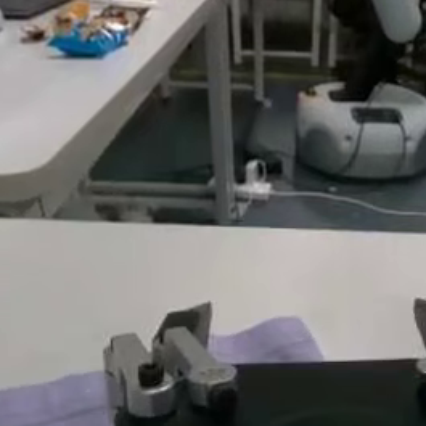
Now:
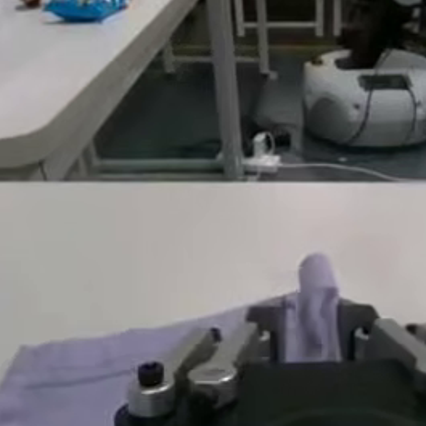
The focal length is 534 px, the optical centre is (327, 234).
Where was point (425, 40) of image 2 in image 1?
[417, 75]
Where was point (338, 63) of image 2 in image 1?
[331, 95]
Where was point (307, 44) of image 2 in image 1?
[303, 73]
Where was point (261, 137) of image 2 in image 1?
[253, 164]
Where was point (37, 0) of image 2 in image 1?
[42, 34]
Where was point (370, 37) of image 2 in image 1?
[364, 73]
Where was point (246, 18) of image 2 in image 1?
[243, 46]
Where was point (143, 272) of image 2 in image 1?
[136, 313]
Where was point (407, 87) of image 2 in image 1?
[398, 121]
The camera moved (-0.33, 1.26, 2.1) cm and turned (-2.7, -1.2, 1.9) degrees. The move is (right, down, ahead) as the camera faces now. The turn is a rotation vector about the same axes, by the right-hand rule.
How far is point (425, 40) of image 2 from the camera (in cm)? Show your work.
In image 1: (417, 75)
Lens distortion: small
With the camera's turn undone = (417, 75) rotated by (2.7, 1.2, -1.9) degrees = (424, 43)
Shift in y = 43 - 40 = 3 px, too small to triangulate
Depth by eye ≈ 316.4 cm
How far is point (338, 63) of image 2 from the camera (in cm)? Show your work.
In image 1: (331, 95)
Lens distortion: small
With the camera's turn undone = (331, 95) rotated by (2.7, 1.2, -1.9) degrees = (337, 67)
Shift in y = 67 - 63 = 4 px, too small to triangulate
Depth by eye ≈ 206.6 cm
